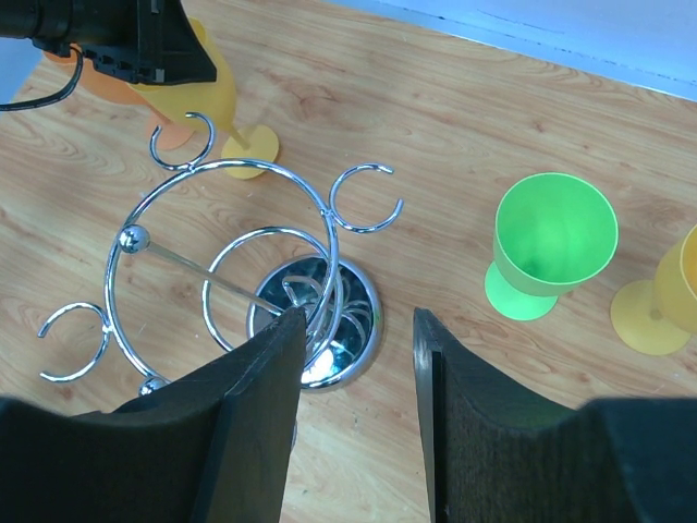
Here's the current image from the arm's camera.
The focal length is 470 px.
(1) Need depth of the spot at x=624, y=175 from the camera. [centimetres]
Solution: 48.1
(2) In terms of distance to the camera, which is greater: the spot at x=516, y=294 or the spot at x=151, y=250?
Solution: spot at x=516, y=294
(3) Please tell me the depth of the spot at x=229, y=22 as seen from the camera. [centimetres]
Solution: 66.2
